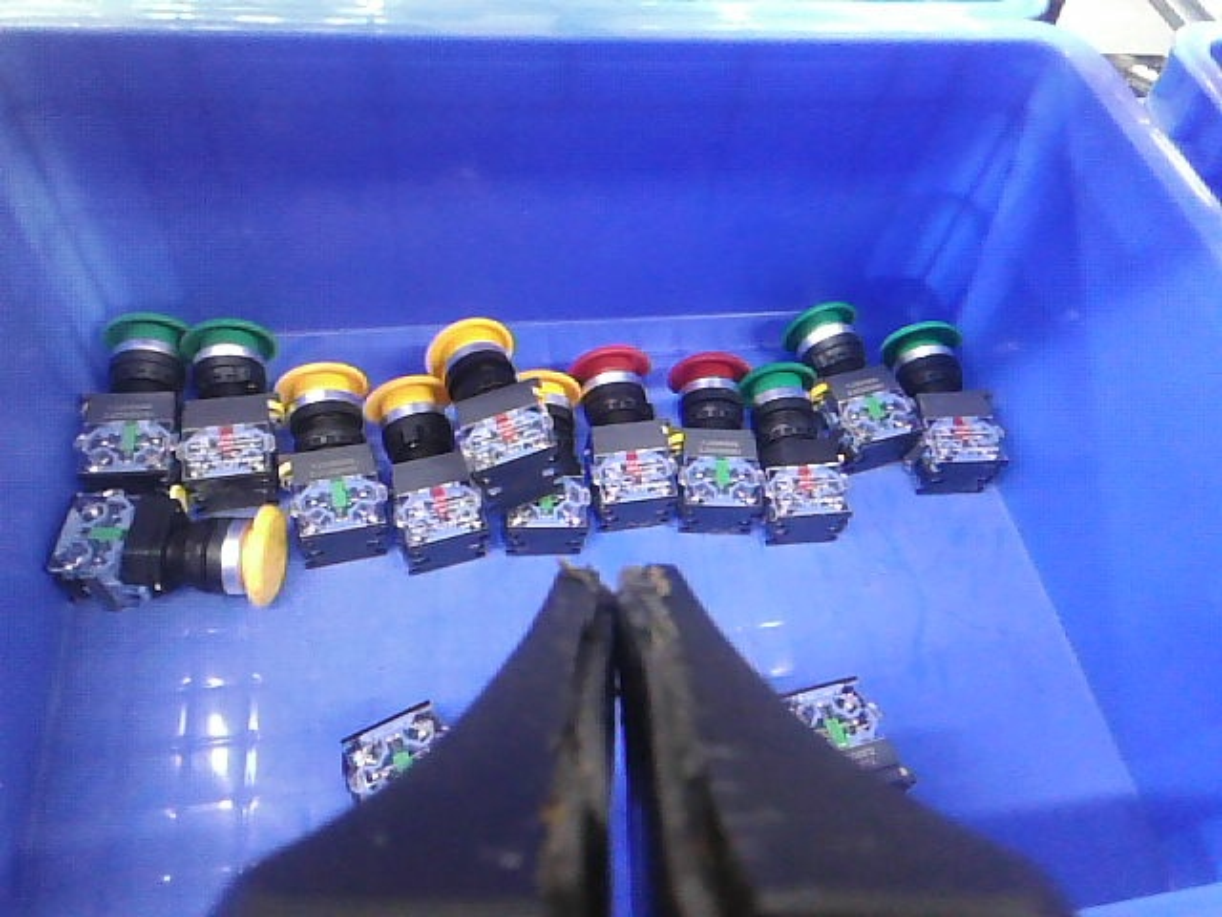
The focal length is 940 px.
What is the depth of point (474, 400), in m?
0.372
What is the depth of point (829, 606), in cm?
39.7
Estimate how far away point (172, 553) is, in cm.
34.9
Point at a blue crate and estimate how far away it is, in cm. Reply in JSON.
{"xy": [354, 191], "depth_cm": 38.1}
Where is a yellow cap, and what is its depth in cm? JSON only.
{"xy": [464, 333], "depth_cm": 39.4}
